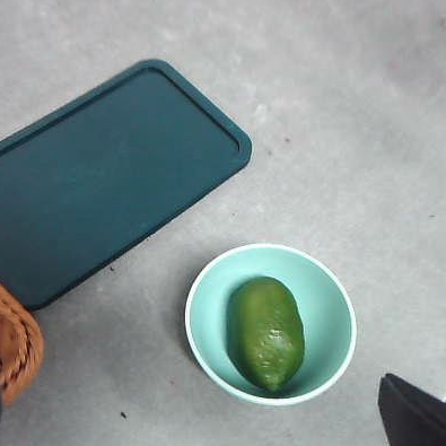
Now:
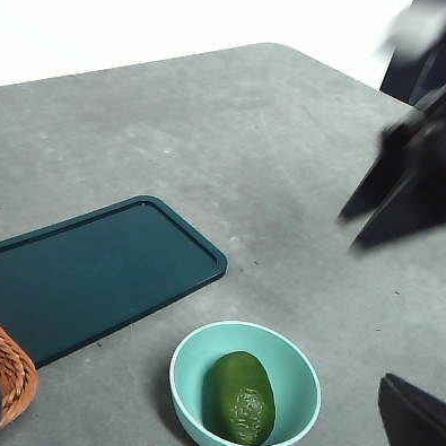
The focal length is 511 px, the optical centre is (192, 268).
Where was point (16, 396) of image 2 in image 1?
[22, 364]
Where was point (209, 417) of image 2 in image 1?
[232, 354]
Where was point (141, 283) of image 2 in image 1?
[152, 186]
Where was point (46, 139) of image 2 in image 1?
out of view
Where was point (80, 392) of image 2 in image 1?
[96, 327]
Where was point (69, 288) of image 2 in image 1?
[72, 201]
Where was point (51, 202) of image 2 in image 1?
[39, 82]
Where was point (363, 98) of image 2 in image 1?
out of view
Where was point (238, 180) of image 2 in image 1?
[266, 16]
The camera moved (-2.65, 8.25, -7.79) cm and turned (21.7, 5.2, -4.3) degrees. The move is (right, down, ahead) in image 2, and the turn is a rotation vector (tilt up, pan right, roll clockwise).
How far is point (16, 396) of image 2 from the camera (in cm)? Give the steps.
Same point in image 1: (22, 364)
Lens distortion: small
With the camera's turn undone = (22, 364) rotated by (-21.7, -5.2, 4.3) degrees = (-81, 582)
Shift in y = 582 - 396 = 186 px
Pixels from centre = 582 - 268 = 314 px
Depth = (focal length * move down - pixels from centre * move ahead) / shift = (511 * 8.25 - 314 * (-7.79)) / 186 = (4215.75 - (-2446.06)) / 186 = 6661.81 / 186 = 35.8 cm
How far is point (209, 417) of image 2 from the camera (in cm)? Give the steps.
Same point in image 1: (232, 354)
Lens distortion: small
With the camera's turn undone = (232, 354) rotated by (-21.7, -5.2, 4.3) degrees = (172, 579)
Shift in y = 579 - 417 = 162 px
Pixels from centre = 579 - 268 = 311 px
Depth = (focal length * move down - pixels from centre * move ahead) / shift = (511 * 8.25 - 311 * (-7.79)) / 162 = (4215.75 - (-2422.69)) / 162 = 6638.44 / 162 = 41.0 cm
